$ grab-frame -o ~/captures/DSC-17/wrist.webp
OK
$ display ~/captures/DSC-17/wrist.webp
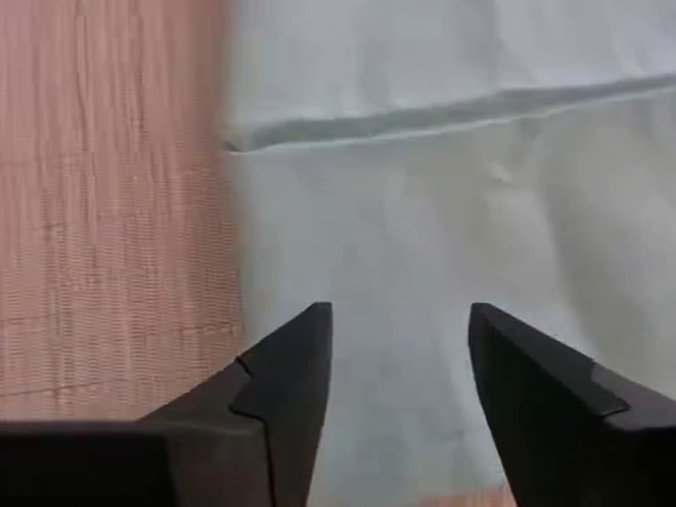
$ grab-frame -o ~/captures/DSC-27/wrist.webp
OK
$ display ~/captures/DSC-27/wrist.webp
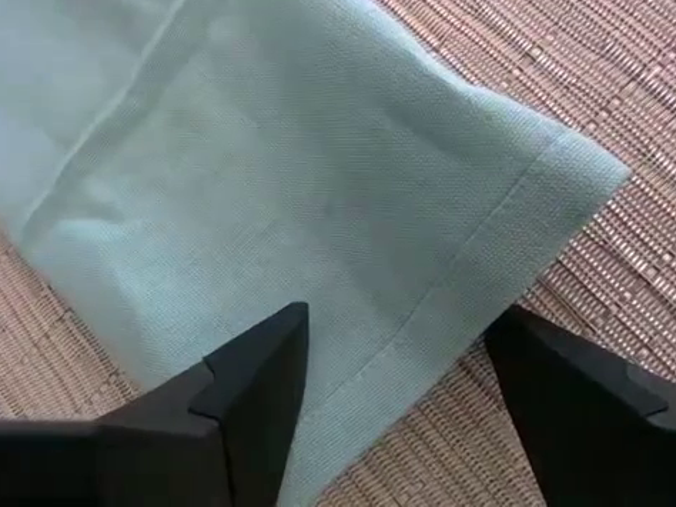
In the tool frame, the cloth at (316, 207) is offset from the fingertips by 2.6 centimeters left, 2.3 centimeters up and 2.5 centimeters forward.
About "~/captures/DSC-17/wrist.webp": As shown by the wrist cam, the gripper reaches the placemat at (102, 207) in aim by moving up.
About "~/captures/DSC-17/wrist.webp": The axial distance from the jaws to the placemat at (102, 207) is 6.0 centimeters.
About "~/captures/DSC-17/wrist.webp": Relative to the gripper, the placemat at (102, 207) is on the left.
